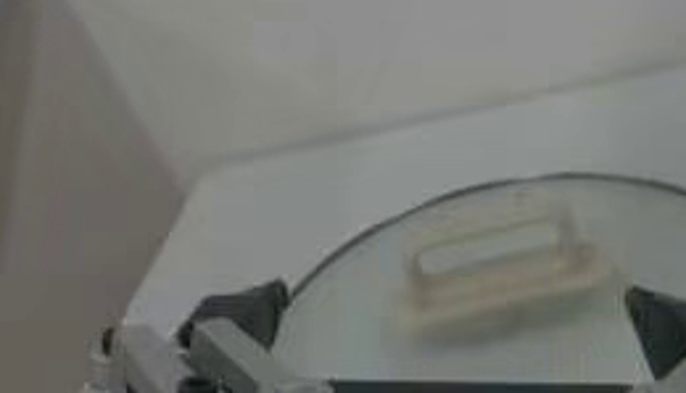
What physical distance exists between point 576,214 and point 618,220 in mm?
26

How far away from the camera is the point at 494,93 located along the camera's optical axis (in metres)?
0.681

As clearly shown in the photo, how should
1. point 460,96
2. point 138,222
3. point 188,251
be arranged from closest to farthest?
point 188,251 < point 460,96 < point 138,222

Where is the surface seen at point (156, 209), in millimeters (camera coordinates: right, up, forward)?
(-160, -9, 785)

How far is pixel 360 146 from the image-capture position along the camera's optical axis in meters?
0.694

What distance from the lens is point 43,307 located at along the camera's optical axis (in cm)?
85.5

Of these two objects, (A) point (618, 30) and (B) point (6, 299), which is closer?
(A) point (618, 30)

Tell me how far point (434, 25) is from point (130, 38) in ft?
0.803

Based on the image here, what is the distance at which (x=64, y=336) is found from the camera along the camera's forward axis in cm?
87.0

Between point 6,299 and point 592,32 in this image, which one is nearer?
point 592,32

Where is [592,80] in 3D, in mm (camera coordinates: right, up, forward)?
(197, 91, 664)

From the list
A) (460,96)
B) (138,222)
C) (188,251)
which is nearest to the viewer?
(188,251)

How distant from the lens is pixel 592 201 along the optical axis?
529mm

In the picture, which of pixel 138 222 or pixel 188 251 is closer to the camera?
pixel 188 251

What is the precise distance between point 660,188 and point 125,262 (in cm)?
49.4

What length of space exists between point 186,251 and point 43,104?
21.4cm

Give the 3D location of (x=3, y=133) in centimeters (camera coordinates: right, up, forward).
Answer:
(-28.6, 5.6, 76.6)

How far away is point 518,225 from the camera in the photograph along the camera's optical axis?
1.411 feet

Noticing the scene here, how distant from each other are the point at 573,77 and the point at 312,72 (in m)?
0.208

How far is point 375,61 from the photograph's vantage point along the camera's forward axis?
0.684 meters

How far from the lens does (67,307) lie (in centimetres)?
85.2

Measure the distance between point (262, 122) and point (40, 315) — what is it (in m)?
0.305

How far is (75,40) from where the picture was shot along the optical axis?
0.715 metres
